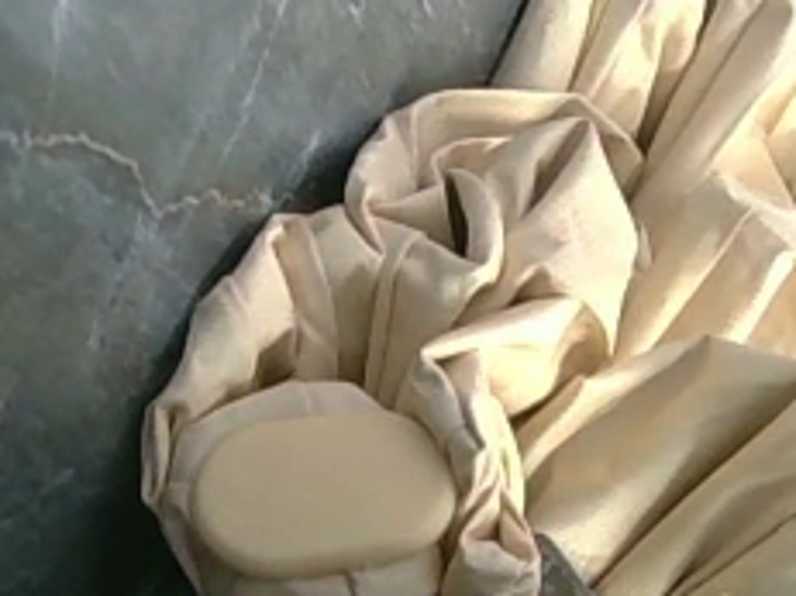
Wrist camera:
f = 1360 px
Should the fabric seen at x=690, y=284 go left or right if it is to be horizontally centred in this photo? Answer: left
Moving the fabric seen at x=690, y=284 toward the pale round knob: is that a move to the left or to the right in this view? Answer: left
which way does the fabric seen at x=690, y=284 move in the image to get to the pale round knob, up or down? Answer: down
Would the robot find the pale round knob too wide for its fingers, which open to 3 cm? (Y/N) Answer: N
